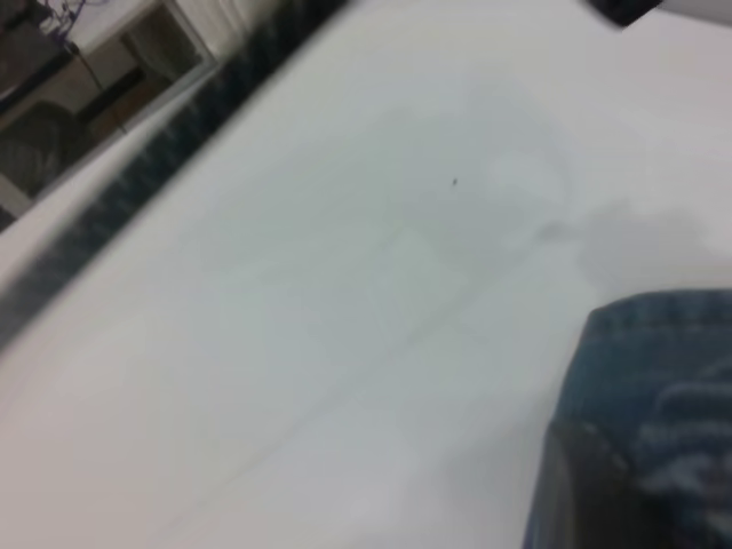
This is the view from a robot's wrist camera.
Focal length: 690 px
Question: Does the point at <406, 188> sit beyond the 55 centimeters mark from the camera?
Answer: No.

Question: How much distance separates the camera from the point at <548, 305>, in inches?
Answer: 12.7 inches.

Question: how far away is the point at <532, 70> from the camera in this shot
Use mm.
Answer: 436 millimeters.

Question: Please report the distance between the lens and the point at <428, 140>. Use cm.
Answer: 44.1 centimeters.

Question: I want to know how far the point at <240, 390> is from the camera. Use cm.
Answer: 38.3 centimeters.

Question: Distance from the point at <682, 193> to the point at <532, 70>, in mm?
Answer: 148 millimeters.

